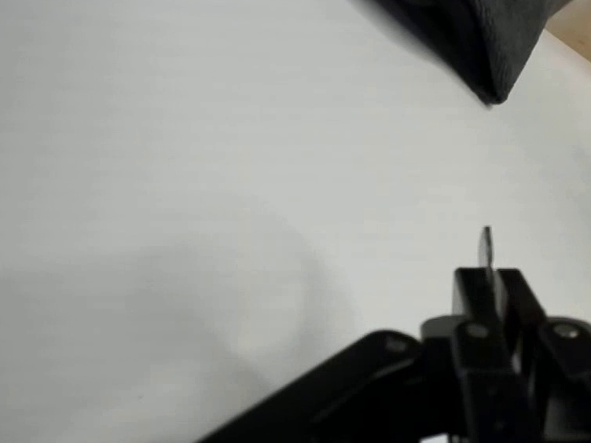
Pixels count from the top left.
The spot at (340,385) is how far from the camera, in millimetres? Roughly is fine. 106
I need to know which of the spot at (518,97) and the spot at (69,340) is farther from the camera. spot at (518,97)
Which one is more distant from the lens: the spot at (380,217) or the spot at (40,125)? spot at (380,217)
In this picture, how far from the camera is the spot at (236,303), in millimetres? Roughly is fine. 204
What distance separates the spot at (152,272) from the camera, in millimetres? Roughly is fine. 194
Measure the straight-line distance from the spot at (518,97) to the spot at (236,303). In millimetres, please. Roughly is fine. 253
